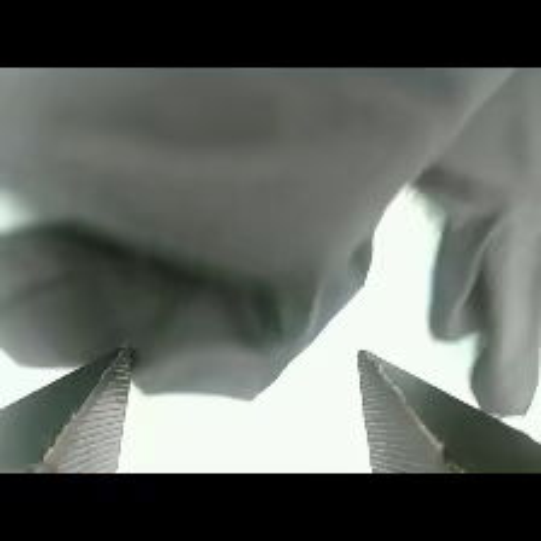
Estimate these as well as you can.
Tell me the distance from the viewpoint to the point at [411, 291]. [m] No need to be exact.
0.32 m
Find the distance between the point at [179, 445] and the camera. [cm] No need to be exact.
28 cm
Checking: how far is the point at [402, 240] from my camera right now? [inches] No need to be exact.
12 in
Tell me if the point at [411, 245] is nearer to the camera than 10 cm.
no
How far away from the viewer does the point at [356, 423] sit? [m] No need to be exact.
0.35 m
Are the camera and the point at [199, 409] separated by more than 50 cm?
no
